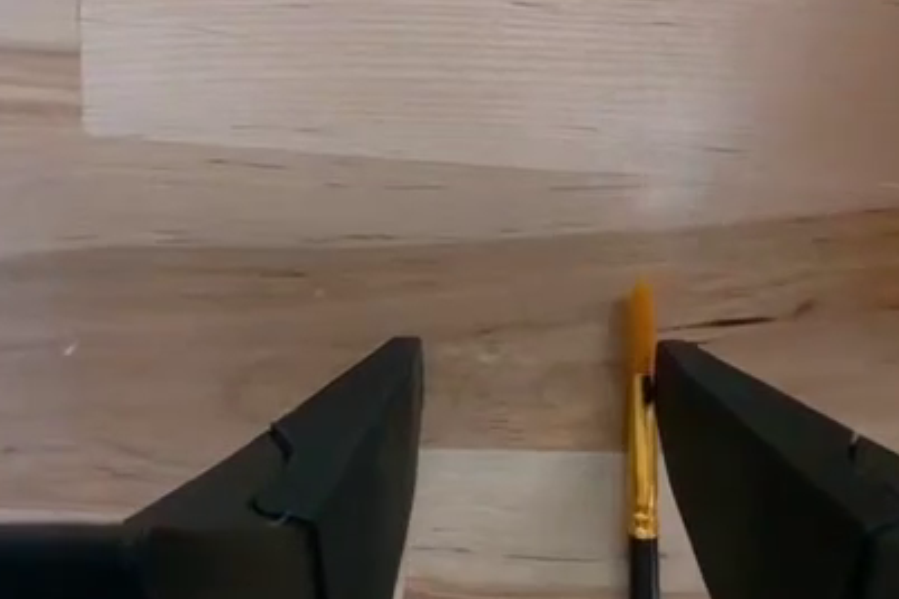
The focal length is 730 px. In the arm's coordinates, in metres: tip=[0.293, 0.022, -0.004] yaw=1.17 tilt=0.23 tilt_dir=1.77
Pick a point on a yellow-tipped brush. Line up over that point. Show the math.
Yellow-tipped brush: pixel (638, 421)
Going straight down, the gripper lands at: (533, 367)
Error right in the image ≈ 0.017 m
Error up in the image ≈ -0.009 m
Image right, in the arm's axes = (cos(yaw), sin(yaw)) = (cos(1.17), sin(1.17)) = (0.390, 0.921)
Image up, in the arm's axes = (-sin(yaw), cos(yaw)) = (-0.921, 0.390)
Move = error right · image right + error up · image up = 0.017 · (0.390, 0.921) + (-0.009) · (-0.921, 0.390) = (0.015, 0.012) m
New position = tip + move = (0.293, 0.022) + (0.015, 0.012) = (0.308, 0.034) m
Distance to move = √(0.015² + 0.012²) = 0.019 m
Lined up before moving (within 0.02 m)? 0.019 < 0.02, so yes
